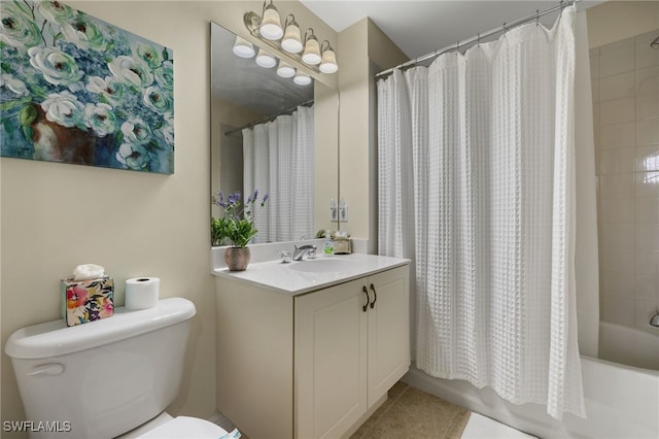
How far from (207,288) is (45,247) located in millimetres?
602

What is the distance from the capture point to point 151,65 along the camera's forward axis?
116 cm

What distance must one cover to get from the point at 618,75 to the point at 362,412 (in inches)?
103

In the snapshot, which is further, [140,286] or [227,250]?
[227,250]

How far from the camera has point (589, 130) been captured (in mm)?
1357

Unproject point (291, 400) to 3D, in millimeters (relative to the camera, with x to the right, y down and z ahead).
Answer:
(-141, 678, 1052)

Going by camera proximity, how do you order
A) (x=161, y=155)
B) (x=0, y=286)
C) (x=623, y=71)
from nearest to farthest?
(x=0, y=286) < (x=161, y=155) < (x=623, y=71)

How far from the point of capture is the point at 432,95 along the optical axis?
5.69 feet

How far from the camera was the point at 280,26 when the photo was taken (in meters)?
1.52

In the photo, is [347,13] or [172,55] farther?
[347,13]

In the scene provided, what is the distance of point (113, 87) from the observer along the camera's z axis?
106 centimetres

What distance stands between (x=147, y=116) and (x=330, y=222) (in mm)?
1250

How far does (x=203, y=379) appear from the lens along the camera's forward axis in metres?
1.36

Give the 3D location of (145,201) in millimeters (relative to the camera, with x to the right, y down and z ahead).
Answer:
(-762, -75, 1161)

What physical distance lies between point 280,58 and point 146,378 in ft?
5.73

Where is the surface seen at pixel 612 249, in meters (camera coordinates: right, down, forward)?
(1.89, 0.20, 1.88)

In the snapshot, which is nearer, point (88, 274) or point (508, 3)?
point (88, 274)

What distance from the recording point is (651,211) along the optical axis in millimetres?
1761

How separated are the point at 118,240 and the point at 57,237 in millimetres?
174

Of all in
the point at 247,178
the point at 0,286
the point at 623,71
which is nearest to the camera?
the point at 0,286

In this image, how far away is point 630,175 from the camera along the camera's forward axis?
1.81 meters

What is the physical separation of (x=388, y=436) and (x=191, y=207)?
5.07ft

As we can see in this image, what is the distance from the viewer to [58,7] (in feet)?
3.12
